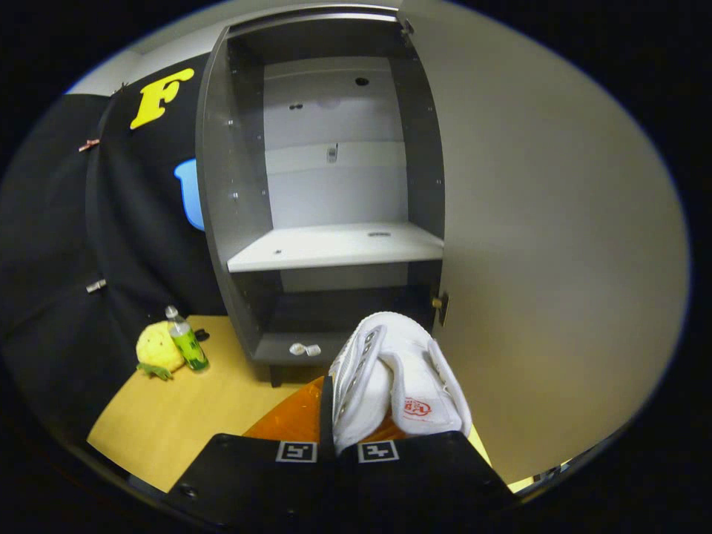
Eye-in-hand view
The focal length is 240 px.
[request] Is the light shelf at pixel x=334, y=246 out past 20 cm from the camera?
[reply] yes
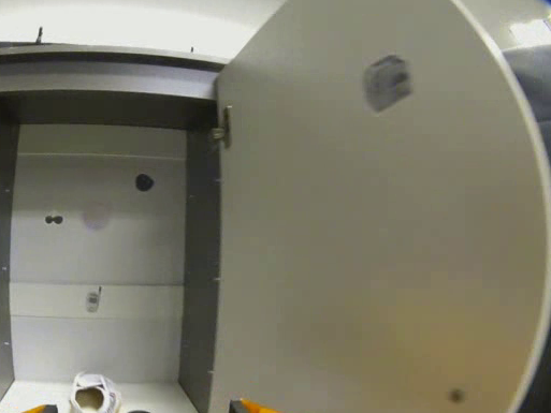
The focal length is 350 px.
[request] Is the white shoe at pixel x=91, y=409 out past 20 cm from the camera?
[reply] yes
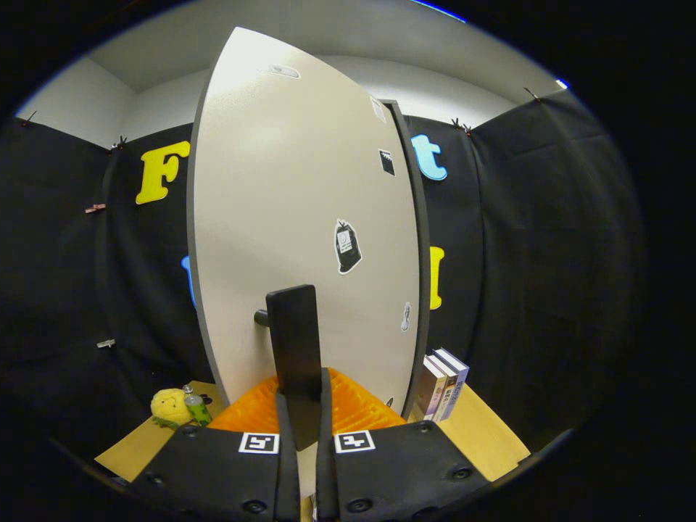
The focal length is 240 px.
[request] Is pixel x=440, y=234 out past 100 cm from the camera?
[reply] no
